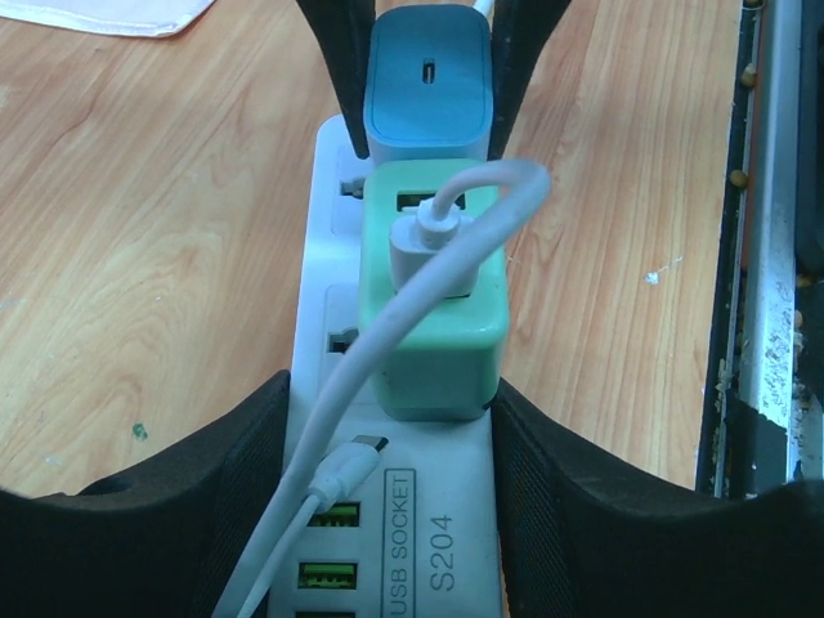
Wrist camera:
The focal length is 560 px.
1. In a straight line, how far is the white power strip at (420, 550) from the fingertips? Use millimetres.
47 mm from the fingertips.
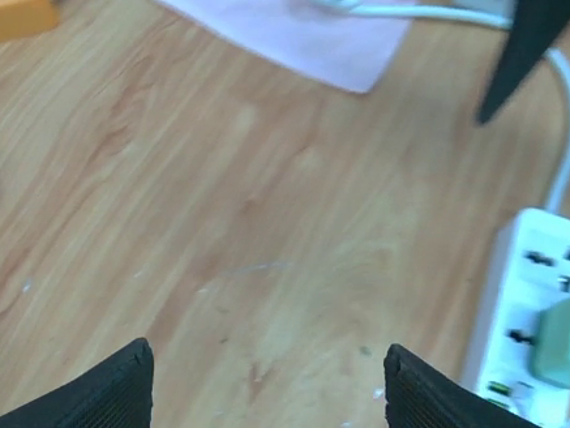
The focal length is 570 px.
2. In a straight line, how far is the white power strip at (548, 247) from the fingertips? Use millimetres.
242 mm from the fingertips.
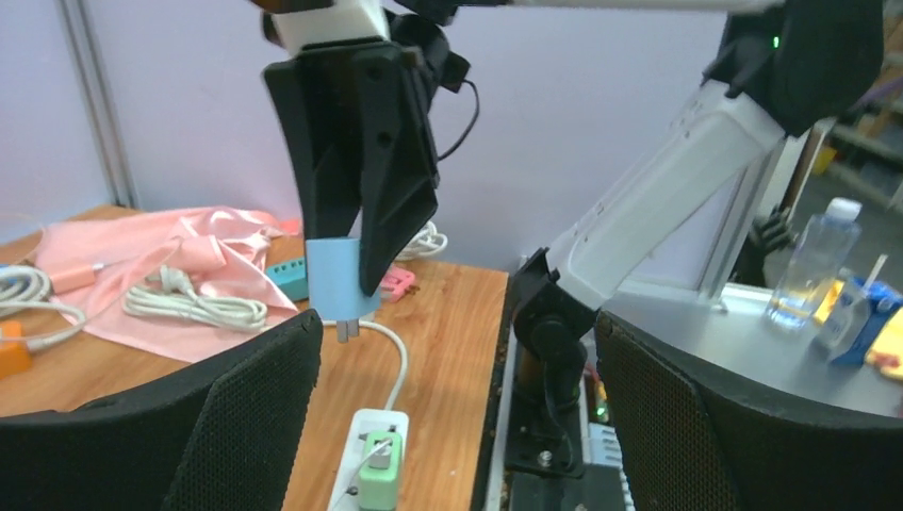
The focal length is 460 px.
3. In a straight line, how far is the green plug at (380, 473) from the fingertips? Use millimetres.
205 mm from the fingertips.
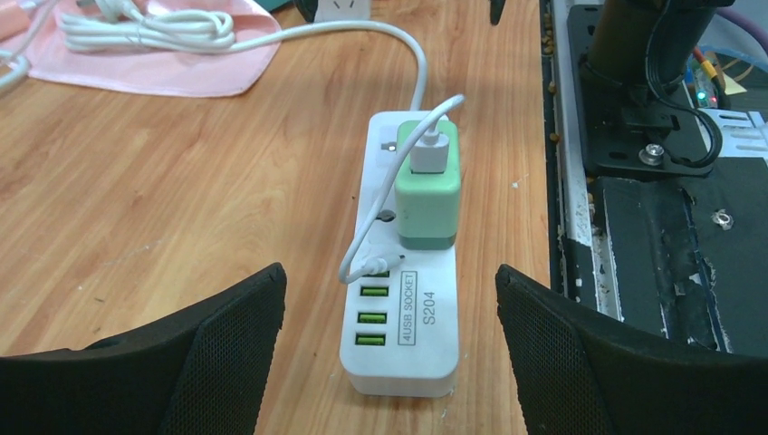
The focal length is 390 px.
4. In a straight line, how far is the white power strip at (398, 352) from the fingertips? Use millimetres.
35 mm from the fingertips.
